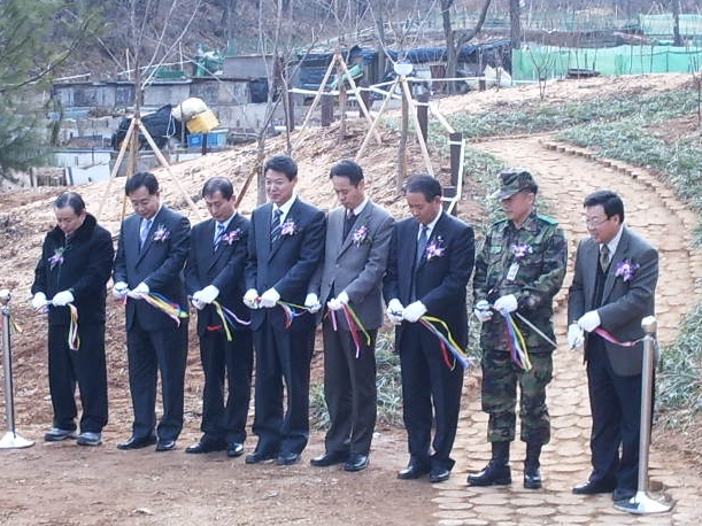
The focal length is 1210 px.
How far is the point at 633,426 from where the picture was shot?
604cm

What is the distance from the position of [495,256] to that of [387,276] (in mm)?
706

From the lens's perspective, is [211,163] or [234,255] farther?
[211,163]

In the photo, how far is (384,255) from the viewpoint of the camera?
22.3 feet

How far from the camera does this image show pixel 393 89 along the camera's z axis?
12263 mm

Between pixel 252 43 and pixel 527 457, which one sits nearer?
pixel 527 457

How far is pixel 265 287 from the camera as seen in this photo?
23.1 feet

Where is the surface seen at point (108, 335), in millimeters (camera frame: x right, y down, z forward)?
(-2101, 632, 10491)

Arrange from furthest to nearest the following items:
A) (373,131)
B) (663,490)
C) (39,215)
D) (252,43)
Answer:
(252,43) > (39,215) > (373,131) > (663,490)

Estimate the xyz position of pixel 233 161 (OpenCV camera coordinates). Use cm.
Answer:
(-154, -134, 1594)

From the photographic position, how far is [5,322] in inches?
309

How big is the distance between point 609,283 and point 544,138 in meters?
9.66

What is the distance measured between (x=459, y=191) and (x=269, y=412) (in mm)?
4501

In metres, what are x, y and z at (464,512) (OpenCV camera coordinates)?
(0.56, 1.22, 5.92)

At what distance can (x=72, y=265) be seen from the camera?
767cm

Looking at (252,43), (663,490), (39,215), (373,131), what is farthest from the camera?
(252,43)

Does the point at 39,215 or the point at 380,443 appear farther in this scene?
the point at 39,215

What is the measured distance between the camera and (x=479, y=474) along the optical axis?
642 cm

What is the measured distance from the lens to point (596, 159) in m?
13.6

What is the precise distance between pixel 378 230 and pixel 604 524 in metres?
2.10

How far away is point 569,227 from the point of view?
11.0 meters

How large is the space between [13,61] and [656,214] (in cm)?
624

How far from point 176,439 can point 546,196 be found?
5605 millimetres
